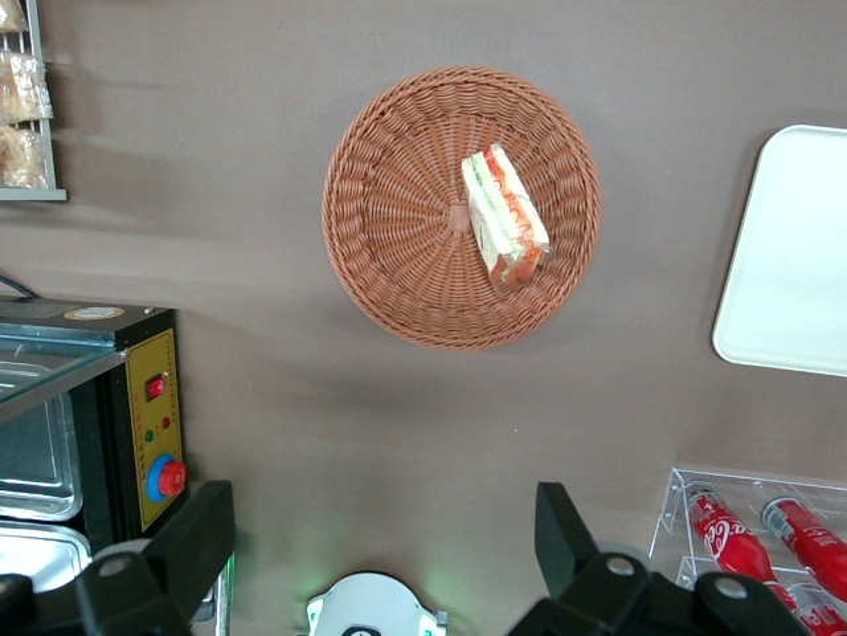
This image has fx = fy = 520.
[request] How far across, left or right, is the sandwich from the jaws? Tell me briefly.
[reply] About 3.5 inches right.
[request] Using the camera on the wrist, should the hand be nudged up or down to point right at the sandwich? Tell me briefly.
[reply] Up in the wrist-cam view.
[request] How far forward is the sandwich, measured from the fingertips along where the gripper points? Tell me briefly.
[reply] Approximately 13.6 inches.
